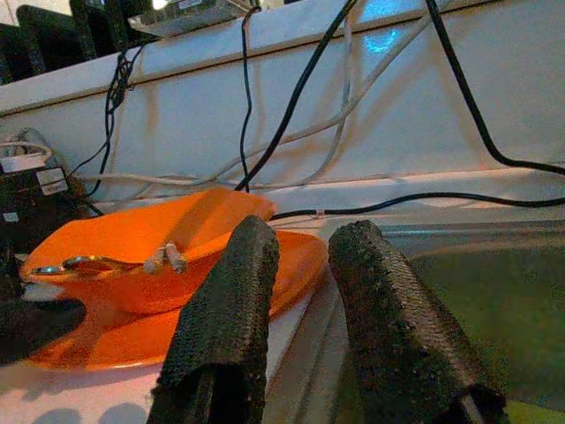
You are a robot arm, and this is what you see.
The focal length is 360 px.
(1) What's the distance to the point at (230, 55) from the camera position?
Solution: Around 39.2 centimeters.
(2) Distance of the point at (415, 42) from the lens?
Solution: Around 33.2 centimeters.
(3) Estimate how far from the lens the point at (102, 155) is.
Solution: Around 51.5 centimeters.
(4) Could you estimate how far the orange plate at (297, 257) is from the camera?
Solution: Around 28.7 centimeters.
